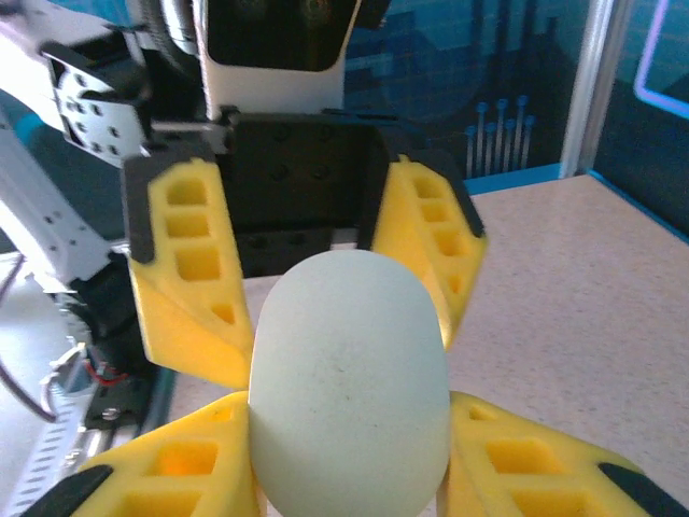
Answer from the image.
**Question:** What is the true 3D distance from the spot at pixel (634, 333) to the spot at pixel (287, 114) (meters)? Number only.
**Answer:** 0.495

**Question:** Between the spot at pixel (576, 154) and the spot at pixel (329, 455), how far is it (meters)? Number only.
**Answer:** 0.873

**Question:** Which is farther away in this picture, the spot at pixel (329, 455) or the spot at pixel (606, 165)?
**Answer:** spot at pixel (606, 165)

**Question:** Can you tell how far the spot at pixel (634, 333) is from the camera (meters)? Number only.
**Answer:** 0.475

**Question:** Between the spot at pixel (393, 140) and the spot at pixel (97, 367), what's the distance (meters)? Number only.
**Answer:** 0.490

